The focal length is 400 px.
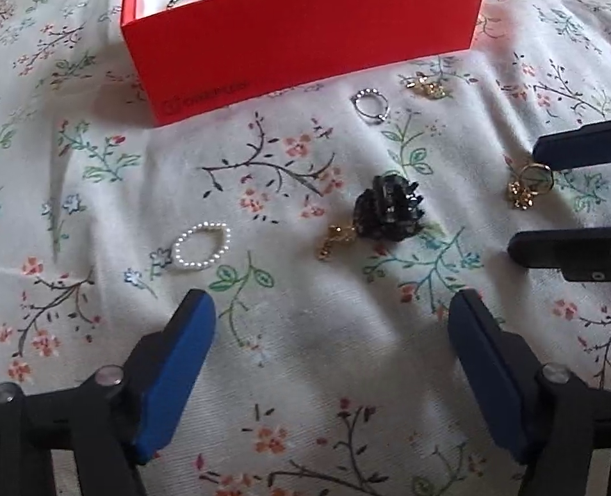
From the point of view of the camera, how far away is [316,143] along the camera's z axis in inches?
6.24

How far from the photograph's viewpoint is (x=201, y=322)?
0.361 feet

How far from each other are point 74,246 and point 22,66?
0.172 metres

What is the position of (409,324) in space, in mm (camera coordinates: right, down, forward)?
(33, 26, 124)

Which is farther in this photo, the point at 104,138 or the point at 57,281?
the point at 104,138

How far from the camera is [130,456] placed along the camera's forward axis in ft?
0.207

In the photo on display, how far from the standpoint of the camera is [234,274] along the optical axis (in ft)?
0.449

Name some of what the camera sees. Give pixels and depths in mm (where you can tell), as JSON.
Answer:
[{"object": "silver ring", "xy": [368, 105]}, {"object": "gold ring", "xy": [528, 185]}, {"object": "floral bedspread", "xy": [319, 464], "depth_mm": 104}, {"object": "gold earring", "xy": [425, 88], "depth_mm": 172}, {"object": "pearl ring", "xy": [200, 246]}, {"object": "open red box", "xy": [300, 24], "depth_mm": 150}]

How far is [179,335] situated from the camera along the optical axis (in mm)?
95

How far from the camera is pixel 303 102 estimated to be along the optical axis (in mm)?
168

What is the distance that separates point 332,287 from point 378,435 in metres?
0.052

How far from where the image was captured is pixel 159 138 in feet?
0.548

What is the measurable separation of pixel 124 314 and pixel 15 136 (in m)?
0.132

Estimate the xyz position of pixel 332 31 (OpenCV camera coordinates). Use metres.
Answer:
(0.011, -0.097, 0.158)

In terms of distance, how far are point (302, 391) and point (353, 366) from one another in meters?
0.018

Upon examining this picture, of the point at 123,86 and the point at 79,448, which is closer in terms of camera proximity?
the point at 79,448

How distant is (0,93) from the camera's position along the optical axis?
7.49 inches

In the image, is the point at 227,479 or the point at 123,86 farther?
the point at 123,86
